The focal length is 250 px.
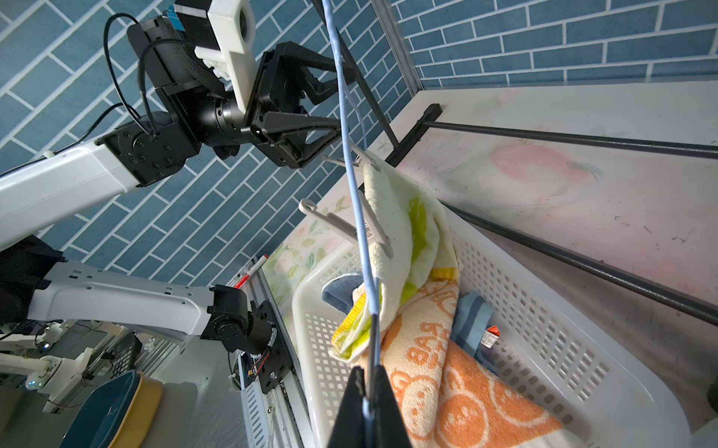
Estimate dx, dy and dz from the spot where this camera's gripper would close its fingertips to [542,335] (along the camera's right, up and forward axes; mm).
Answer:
(177, -45, 154)

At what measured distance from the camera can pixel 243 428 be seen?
451 millimetres

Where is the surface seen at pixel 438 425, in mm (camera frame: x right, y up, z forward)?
(73, -174, 243)

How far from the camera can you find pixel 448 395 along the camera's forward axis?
9.99 inches

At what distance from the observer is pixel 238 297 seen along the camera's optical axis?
1.569 ft

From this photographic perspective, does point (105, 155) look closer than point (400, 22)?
Yes

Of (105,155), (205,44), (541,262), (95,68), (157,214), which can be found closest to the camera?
(205,44)

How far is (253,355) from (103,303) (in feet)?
0.855

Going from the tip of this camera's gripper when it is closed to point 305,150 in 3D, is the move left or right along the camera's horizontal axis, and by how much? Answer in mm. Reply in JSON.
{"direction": "left", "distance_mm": 66}

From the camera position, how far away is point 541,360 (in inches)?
10.65

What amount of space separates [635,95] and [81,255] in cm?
114.1

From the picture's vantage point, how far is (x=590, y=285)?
29.4cm

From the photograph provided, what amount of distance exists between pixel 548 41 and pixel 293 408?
79.3 cm

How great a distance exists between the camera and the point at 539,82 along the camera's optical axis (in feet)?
1.839

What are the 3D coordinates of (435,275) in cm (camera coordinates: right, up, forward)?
(10.0, -5.5, 34.7)

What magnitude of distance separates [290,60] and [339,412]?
0.293 metres

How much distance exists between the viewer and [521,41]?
20.84 inches

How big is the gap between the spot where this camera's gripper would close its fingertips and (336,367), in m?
0.291

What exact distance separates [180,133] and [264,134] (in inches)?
4.06

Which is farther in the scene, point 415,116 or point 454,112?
point 415,116

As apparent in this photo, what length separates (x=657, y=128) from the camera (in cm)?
35.6

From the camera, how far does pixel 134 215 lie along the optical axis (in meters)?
0.607

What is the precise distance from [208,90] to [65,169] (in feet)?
0.553

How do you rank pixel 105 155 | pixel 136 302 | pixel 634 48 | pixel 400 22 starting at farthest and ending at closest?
1. pixel 400 22
2. pixel 634 48
3. pixel 136 302
4. pixel 105 155

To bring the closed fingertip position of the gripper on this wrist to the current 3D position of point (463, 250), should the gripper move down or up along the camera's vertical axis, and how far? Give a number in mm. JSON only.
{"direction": "up", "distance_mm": 29}

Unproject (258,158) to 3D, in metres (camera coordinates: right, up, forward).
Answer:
(-0.285, 0.187, 0.688)

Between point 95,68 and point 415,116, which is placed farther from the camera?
point 415,116
